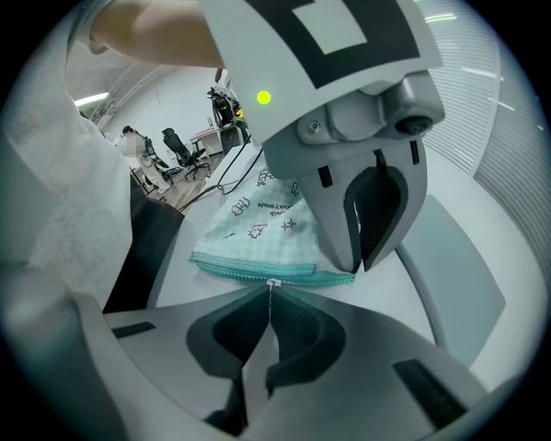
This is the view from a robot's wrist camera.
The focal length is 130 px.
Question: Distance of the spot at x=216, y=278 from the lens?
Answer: ~13.3 centimetres

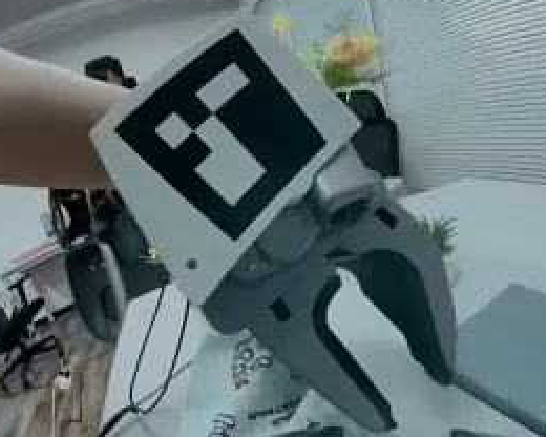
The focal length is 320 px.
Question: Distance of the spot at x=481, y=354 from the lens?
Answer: ~19.3 centimetres

